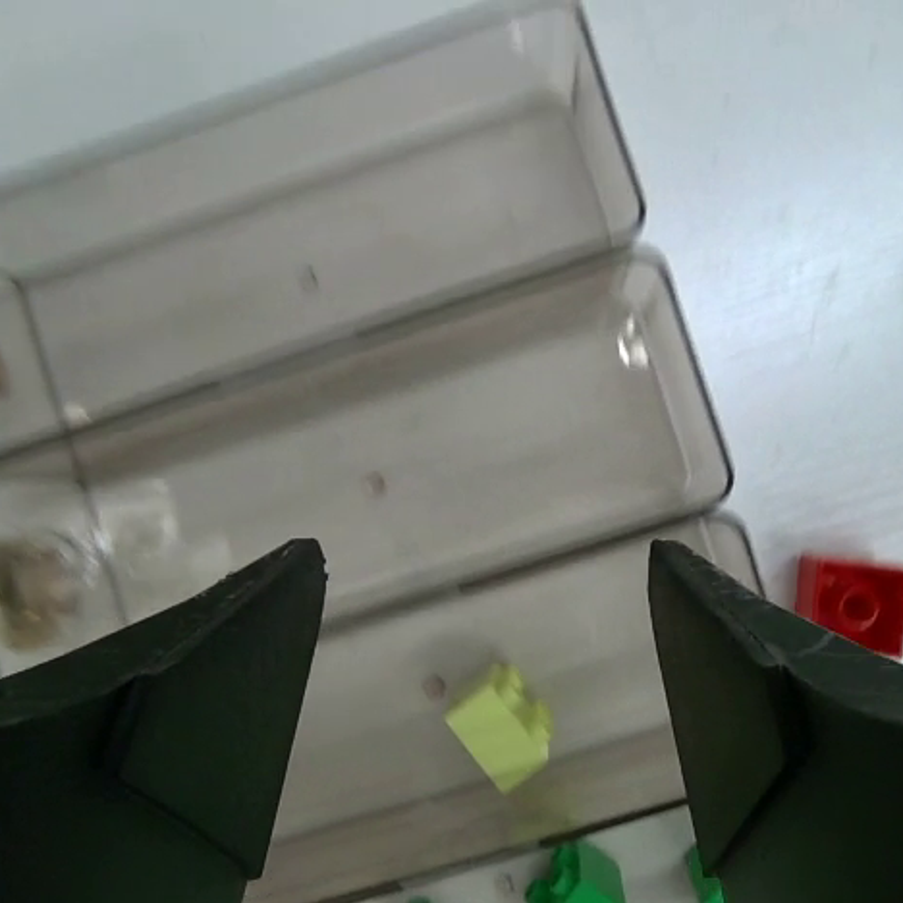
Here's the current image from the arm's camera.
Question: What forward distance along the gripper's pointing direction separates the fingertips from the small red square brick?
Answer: 4.4 centimetres

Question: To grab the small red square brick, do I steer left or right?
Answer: Right

